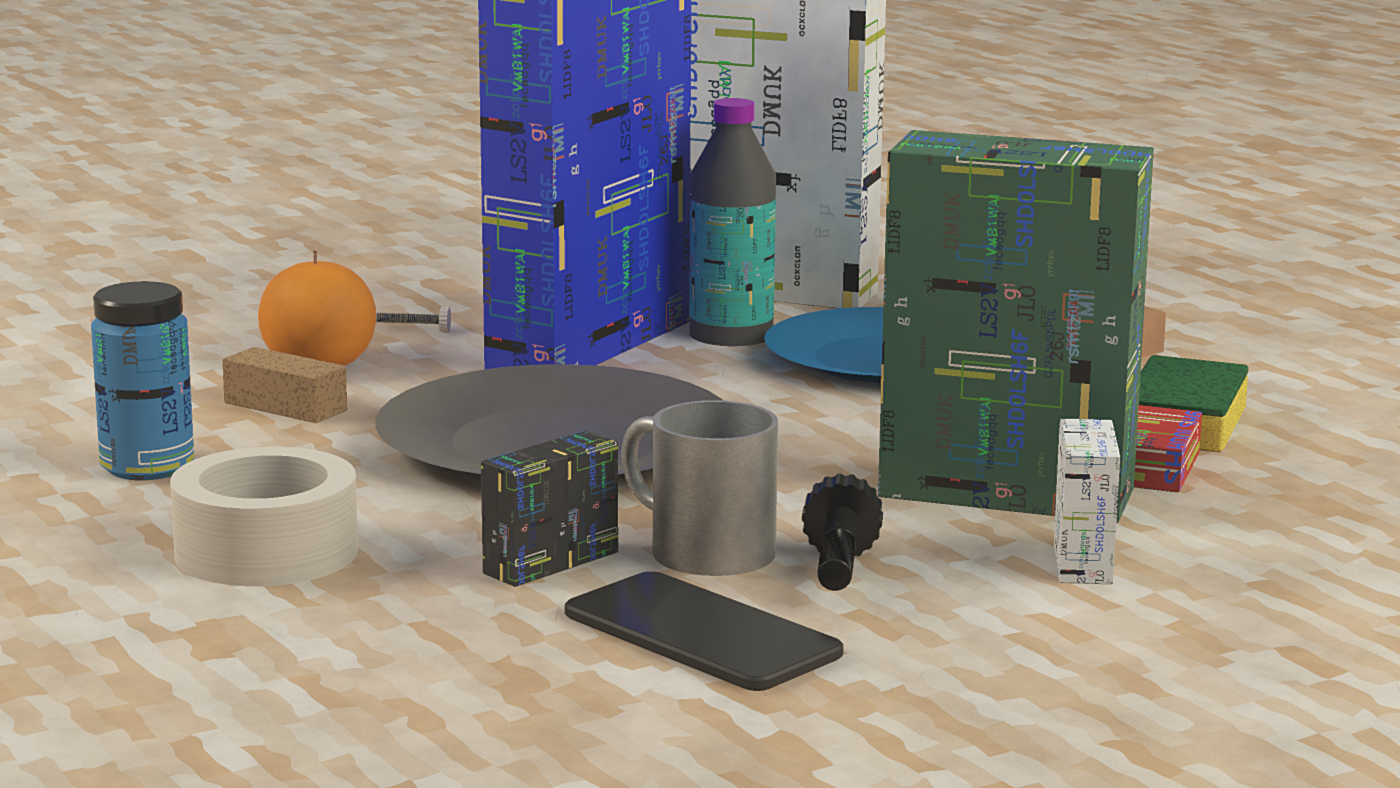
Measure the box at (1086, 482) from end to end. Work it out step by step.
Actual span ≈ 9.7 cm
Edges: (1082, 583), (1090, 420)
Span in the image = √((1090 − 1082)² + (583 − 420)²) = 163 px
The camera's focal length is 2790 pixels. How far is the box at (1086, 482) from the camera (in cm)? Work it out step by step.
Distance = focal length × actual span / span in the image = 2790 × 9.7 / 163 = 166.0 cm
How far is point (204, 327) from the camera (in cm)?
210.4
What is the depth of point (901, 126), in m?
2.79
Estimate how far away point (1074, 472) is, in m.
1.60
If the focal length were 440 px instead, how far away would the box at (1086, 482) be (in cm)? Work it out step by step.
Distance = focal length × actual span / span in the image = 440 × 9.7 / 163 = 26.2 cm
